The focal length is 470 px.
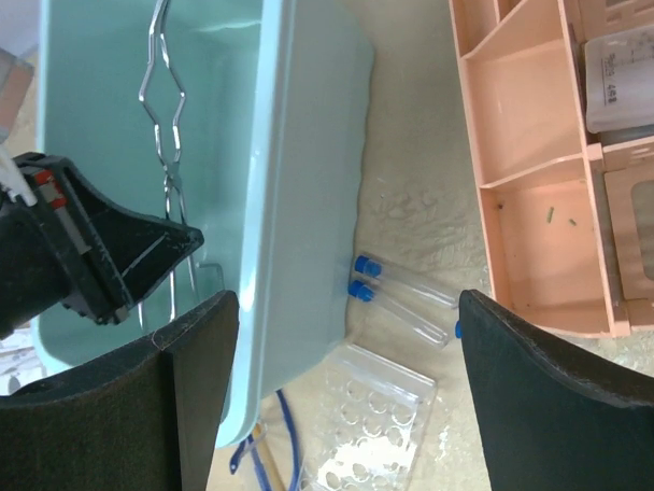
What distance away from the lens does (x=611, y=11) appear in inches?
9.44

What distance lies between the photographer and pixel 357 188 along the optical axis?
0.362 m

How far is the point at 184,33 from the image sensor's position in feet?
1.296

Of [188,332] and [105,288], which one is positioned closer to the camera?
[188,332]

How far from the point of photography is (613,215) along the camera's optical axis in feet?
0.882

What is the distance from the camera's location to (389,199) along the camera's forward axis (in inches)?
13.93

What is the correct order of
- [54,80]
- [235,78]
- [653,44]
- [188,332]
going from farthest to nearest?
[235,78] > [54,80] > [653,44] > [188,332]

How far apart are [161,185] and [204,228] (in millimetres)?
61

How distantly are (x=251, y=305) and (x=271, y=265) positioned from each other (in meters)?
0.023

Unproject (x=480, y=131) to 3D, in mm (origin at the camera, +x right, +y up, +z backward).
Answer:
(93, 68, -278)

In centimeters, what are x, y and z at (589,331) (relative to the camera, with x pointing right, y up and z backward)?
(12.4, -4.0, -21.1)

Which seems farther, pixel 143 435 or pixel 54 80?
pixel 54 80

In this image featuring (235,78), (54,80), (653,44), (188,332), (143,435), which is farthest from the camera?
(235,78)

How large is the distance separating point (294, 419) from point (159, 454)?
0.339m

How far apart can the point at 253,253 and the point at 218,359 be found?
0.113 meters

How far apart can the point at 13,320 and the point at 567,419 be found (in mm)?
271

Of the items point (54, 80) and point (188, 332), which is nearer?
point (188, 332)

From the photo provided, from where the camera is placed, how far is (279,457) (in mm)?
421

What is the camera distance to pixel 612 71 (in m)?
0.246

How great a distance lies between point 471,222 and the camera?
12.61 inches

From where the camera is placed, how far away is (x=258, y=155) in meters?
0.235

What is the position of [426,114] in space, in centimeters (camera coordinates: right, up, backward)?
(7.2, 9.5, -33.6)

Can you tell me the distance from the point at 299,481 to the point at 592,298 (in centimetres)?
28.8
